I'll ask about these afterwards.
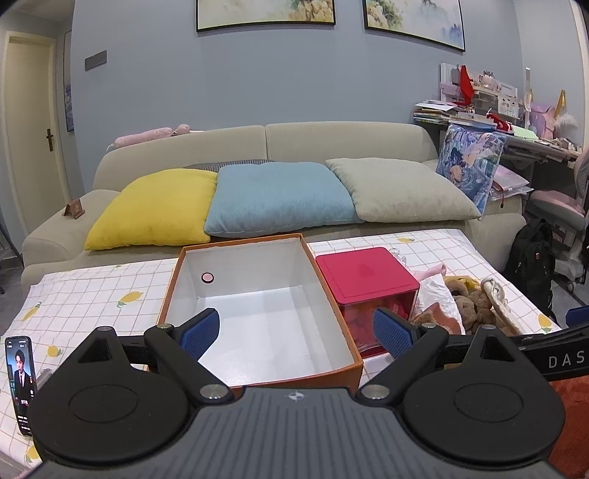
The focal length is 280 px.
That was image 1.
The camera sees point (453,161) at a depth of 94.7 centimeters.
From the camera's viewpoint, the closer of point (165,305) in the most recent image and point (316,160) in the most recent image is point (165,305) in the most recent image.
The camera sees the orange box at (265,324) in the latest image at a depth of 44.9 centimeters.
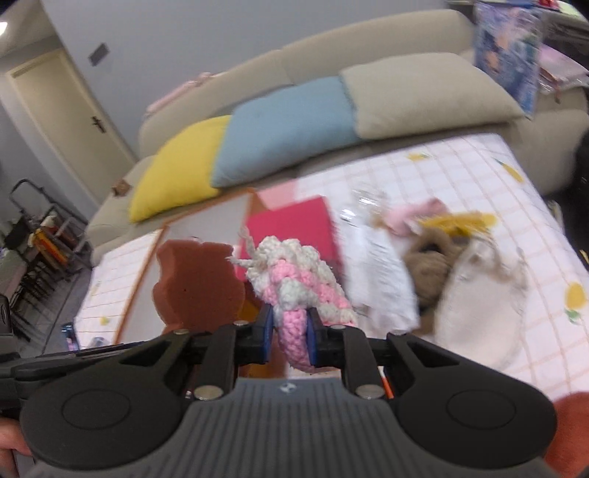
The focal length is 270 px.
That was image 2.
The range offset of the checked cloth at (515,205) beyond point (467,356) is 8.7 centimeters.
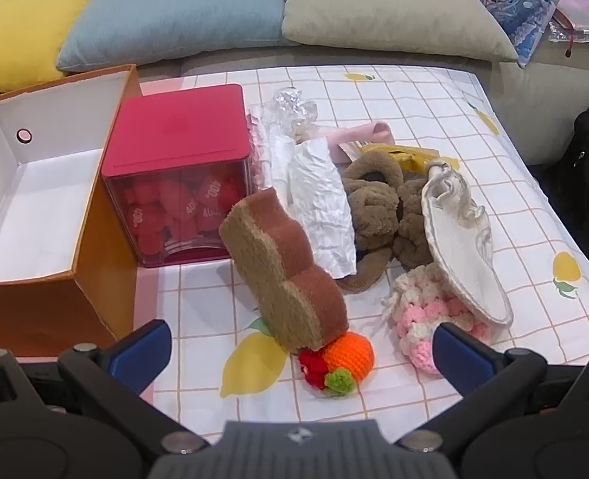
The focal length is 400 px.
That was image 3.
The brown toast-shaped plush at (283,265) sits 27.6 centimeters from the camera.
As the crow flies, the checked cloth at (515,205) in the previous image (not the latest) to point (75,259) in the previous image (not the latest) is 307.5 centimeters.
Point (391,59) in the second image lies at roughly 69.0 centimeters from the camera.
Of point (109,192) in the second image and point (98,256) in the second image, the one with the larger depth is point (109,192) in the second image.
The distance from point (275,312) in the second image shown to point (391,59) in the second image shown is 91.2 centimeters.
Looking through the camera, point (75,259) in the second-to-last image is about 210.1 centimeters away.
